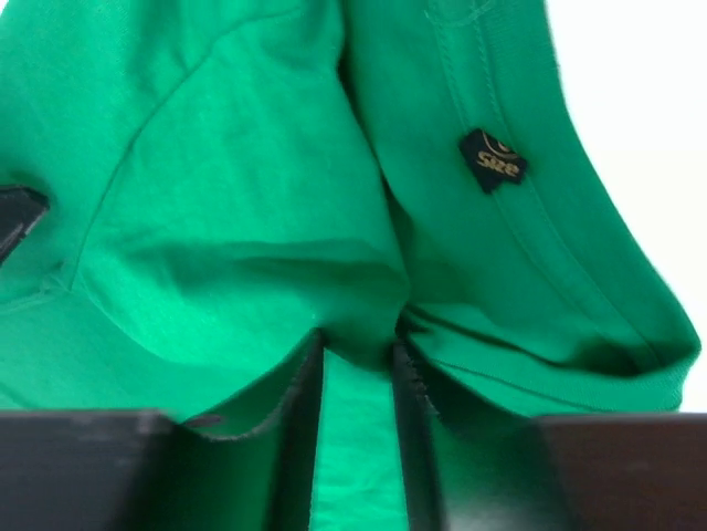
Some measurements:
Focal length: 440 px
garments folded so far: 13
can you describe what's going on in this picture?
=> a rumpled green garment is spread over a white surface, with a small dark label near its edge. two dark gripper fingers reach in from the bottom and seem to be at a fold in the cloth. another dark object pokes in at the left edge.
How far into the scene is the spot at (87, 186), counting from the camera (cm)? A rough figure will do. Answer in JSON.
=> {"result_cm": 19}
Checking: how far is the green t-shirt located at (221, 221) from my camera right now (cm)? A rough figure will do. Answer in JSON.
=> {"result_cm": 17}
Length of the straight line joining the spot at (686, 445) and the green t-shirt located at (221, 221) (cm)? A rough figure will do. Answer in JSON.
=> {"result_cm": 16}
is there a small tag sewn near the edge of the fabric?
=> yes, there's a small dark tag sewn near the edge.
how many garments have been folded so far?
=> 13 garments have been folded so far.
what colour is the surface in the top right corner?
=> plain white
